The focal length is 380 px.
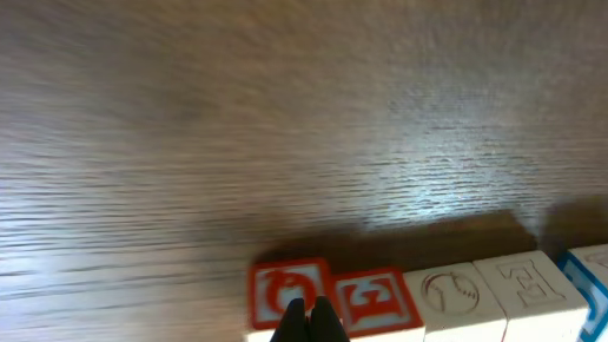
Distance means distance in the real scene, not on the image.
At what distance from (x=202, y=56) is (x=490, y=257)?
0.429 ft

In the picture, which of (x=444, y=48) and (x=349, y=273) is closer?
(x=444, y=48)

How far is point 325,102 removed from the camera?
0.358 ft

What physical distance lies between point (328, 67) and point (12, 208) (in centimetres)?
10.3

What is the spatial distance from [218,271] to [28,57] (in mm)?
86

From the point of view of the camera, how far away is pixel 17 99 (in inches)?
3.93

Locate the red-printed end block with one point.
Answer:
(286, 290)

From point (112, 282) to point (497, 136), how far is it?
0.141 metres

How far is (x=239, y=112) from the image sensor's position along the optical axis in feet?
0.354

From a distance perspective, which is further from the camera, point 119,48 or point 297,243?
point 297,243

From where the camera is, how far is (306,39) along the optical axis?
0.100m

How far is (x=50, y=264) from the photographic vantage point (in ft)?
0.422

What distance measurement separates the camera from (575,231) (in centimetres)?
14.9

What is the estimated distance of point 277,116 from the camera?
4.32 inches

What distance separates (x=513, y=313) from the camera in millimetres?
126

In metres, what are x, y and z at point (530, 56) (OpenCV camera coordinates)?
(0.065, -0.033, 0.108)

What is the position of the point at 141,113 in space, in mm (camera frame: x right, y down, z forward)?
(-44, -15, 105)
